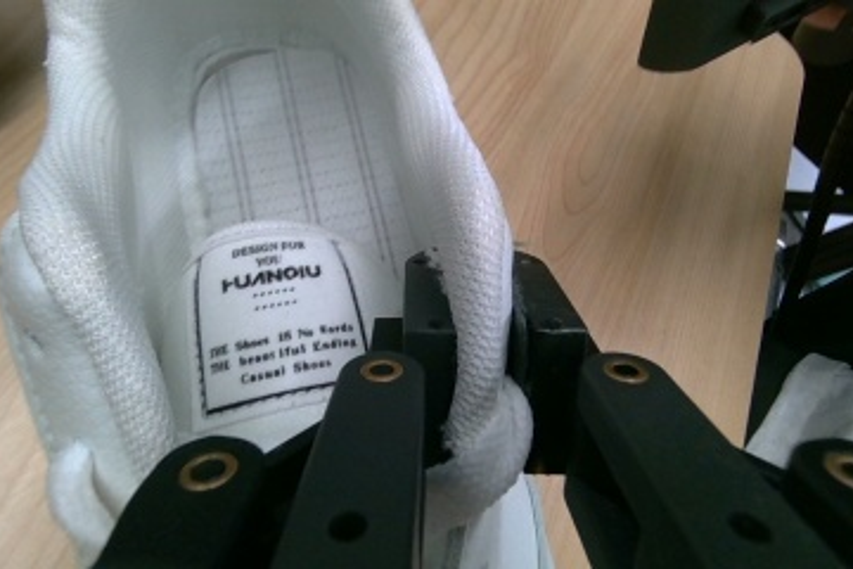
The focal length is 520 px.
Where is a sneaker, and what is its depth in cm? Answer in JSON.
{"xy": [257, 164], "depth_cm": 15.3}
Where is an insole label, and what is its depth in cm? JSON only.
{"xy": [280, 333], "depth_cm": 11.0}
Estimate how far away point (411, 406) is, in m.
0.07
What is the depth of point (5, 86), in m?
0.17
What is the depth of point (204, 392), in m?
0.10
